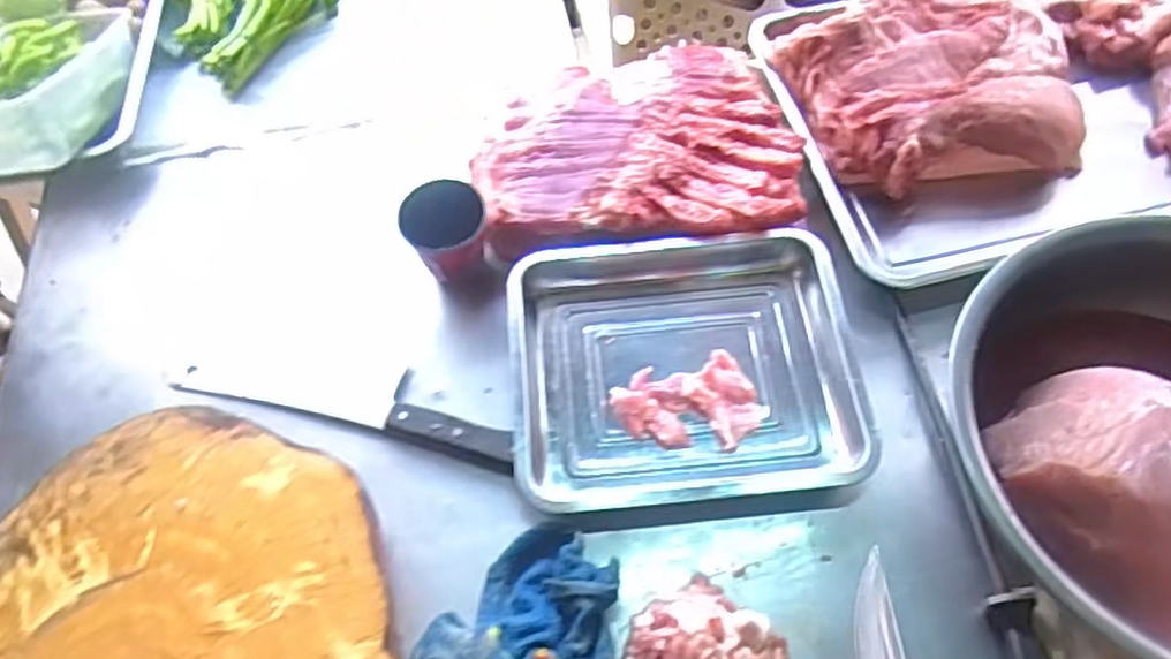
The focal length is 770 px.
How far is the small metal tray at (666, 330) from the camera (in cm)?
71.7
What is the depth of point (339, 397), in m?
0.714
